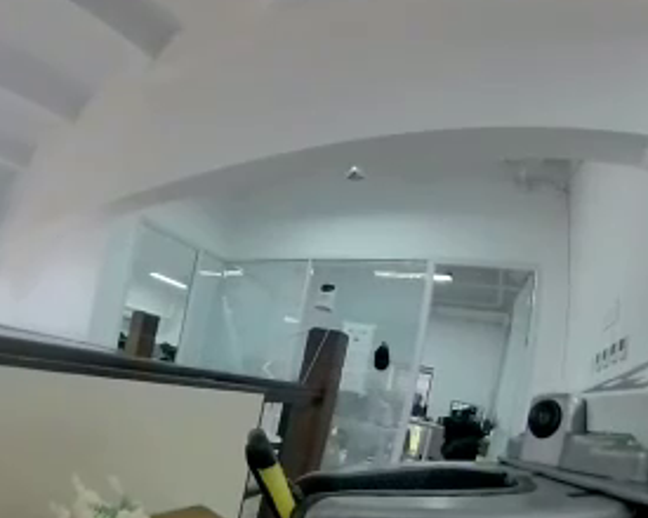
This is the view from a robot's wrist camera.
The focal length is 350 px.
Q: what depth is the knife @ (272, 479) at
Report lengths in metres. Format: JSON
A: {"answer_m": 0.091}
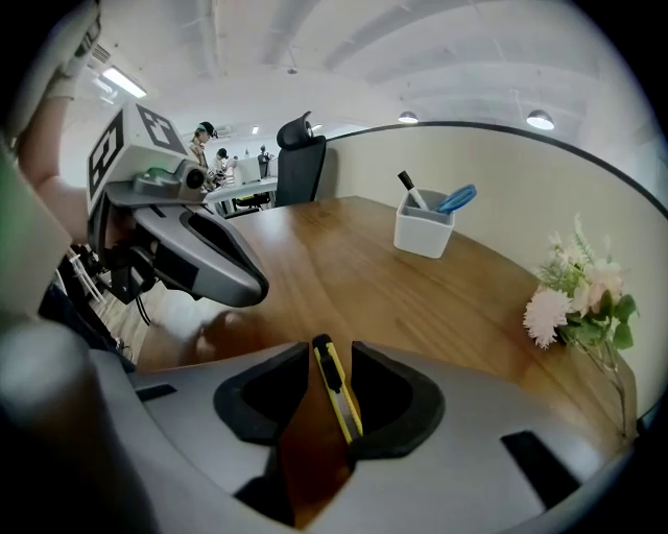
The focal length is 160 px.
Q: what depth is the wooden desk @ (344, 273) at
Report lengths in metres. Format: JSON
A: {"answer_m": 0.213}
